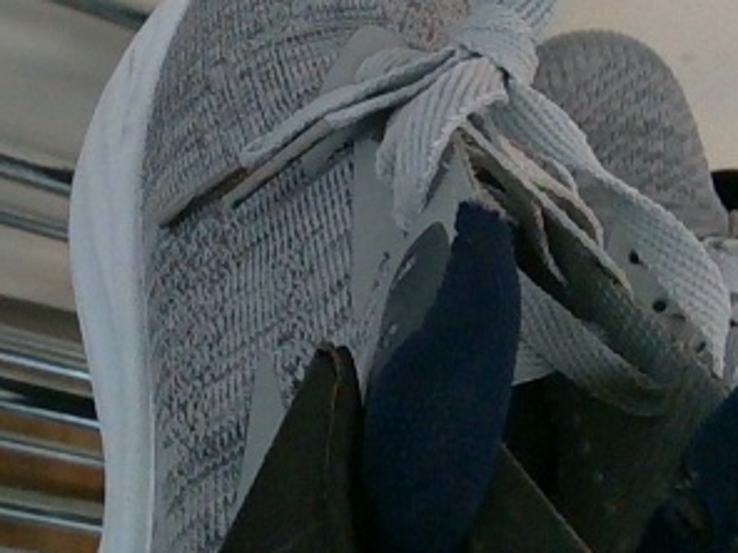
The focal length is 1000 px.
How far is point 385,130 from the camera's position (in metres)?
0.125

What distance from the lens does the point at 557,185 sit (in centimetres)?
12.5

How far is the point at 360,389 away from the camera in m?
0.089

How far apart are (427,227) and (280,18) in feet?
0.307

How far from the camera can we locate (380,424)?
0.080 m

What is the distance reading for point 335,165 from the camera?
131 millimetres

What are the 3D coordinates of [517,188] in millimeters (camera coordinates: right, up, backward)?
(18, 11, -123)

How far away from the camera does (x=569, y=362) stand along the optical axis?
0.123 meters

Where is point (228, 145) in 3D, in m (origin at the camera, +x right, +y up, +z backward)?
(-0.023, 0.021, -0.160)

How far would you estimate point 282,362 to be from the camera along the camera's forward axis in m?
0.125

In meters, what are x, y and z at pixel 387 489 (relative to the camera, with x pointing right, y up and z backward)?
(0.001, -0.016, -0.076)

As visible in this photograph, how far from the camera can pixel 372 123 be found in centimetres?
12.9

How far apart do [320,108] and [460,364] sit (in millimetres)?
64

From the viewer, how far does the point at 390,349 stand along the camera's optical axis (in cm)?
8.5
